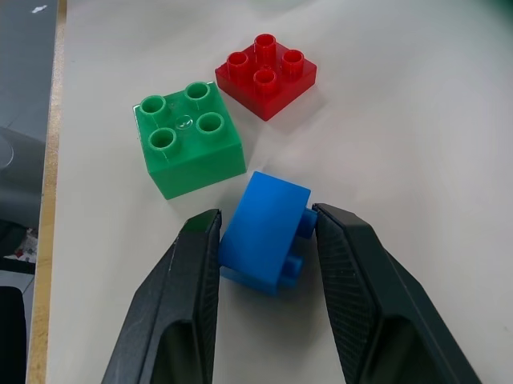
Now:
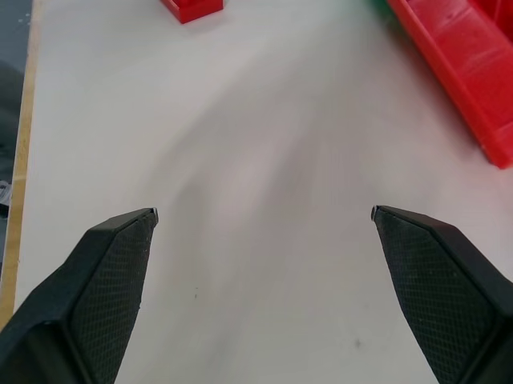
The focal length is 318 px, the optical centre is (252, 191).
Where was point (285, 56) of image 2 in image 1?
[425, 130]
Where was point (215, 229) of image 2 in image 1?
out of view
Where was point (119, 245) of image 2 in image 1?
on the gripper
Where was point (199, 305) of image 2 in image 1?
out of view
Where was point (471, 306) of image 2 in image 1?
on the gripper
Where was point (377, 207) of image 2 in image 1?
on the gripper
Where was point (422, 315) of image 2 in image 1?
on the gripper
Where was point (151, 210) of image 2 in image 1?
on the gripper
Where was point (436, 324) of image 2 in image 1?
on the gripper
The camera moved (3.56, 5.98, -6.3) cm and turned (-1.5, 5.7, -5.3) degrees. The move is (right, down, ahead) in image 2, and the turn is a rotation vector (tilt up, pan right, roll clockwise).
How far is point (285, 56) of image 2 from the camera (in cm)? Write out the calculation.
Same point in image 1: (425, 130)
Lens distortion: small
Without the rotation = (425, 130) rotated by (1.5, -5.7, 5.3) degrees = (392, 139)
Shift in x = 392 - 285 = 107 px
Pixels from centre = 392 - 252 = 140 px
Depth = (focal length · move right - pixels from centre · move ahead) / shift = (318 · 3.56 - 140 · (-6.3)) / 107 = (1132.08 - (-882)) / 107 = 2014.08 / 107 = 18.8 cm
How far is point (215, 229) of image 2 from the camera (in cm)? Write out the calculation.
Same point in image 1: out of view, so can't triangulate
Depth ≈ 13.8 cm
